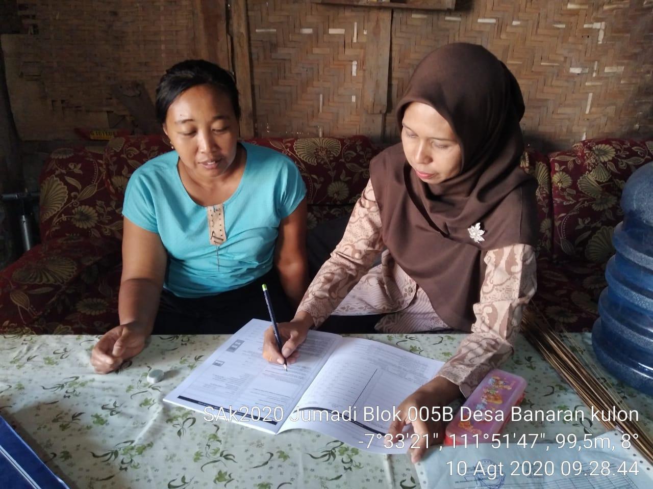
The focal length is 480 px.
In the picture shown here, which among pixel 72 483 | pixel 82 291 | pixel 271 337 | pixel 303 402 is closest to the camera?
pixel 72 483

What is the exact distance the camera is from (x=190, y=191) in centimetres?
130

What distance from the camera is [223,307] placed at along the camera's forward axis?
4.70 ft

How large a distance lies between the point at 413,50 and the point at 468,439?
1.81m

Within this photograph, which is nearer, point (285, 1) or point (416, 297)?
point (416, 297)

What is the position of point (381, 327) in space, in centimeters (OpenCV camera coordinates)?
(15, 23, 132)

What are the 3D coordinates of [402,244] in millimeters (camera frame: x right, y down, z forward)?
(193, -1, 1208)

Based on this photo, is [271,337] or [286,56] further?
[286,56]

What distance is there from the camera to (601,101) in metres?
2.24

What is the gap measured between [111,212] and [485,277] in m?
1.49

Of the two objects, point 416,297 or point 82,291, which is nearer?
point 416,297

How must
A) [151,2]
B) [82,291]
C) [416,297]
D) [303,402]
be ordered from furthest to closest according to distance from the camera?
[151,2] > [82,291] > [416,297] > [303,402]

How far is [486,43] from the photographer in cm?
211

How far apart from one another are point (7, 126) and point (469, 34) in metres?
2.08

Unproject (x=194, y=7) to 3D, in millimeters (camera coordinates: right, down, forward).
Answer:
(-556, -997, 2002)

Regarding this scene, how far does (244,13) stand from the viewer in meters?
2.01

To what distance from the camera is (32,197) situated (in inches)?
80.2

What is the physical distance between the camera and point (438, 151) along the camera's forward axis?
3.17 feet

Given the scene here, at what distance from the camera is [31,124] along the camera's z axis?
2143 mm

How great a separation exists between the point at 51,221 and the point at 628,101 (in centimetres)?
260

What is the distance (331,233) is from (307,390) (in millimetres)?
1059

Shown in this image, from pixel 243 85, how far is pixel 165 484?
180 cm

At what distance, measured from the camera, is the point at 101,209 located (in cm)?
189
